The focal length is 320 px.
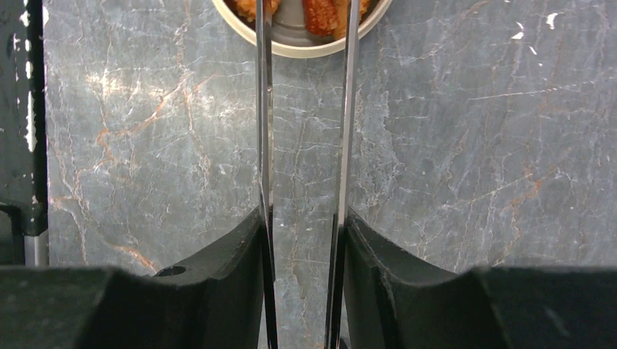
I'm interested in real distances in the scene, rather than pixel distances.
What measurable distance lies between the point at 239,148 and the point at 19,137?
16.6 cm

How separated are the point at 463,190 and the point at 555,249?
121mm

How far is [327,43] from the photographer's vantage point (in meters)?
0.187

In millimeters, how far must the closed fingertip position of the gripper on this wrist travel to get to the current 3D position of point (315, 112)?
115

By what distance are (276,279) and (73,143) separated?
20.3 centimetres

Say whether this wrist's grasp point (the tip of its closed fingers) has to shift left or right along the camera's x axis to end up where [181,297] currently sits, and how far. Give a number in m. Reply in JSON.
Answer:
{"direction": "left", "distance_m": 0.017}

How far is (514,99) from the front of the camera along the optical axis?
0.248 metres

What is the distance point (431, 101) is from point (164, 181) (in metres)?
0.223

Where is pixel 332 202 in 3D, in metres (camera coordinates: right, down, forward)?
(0.022, 0.023, 0.271)

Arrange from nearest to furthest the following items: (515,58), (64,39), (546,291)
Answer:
1. (546,291)
2. (64,39)
3. (515,58)

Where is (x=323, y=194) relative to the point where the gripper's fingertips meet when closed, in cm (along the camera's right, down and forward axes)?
(1.6, -0.1, 11.8)

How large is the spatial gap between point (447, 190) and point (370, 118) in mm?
95

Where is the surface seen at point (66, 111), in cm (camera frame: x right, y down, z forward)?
(-18.0, -4.8, 23.3)

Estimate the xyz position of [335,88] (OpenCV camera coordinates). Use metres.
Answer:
(0.022, -0.066, 0.238)

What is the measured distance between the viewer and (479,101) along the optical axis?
248mm

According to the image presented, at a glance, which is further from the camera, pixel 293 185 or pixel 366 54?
pixel 293 185

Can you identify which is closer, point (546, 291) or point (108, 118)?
point (546, 291)

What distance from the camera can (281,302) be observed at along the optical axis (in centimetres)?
30.5

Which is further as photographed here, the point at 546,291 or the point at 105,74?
the point at 105,74

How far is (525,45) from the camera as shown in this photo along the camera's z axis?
235 mm

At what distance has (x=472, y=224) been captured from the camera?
28.6 centimetres

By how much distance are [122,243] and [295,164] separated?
0.167 m

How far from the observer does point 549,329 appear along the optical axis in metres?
0.031

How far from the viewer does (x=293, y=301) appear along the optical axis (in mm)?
305

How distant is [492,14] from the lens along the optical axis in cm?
22.6

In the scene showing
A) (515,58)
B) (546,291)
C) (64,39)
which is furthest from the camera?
(515,58)

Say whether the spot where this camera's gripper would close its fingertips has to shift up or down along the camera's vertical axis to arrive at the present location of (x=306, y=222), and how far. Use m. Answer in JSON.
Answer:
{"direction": "down", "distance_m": 0.025}
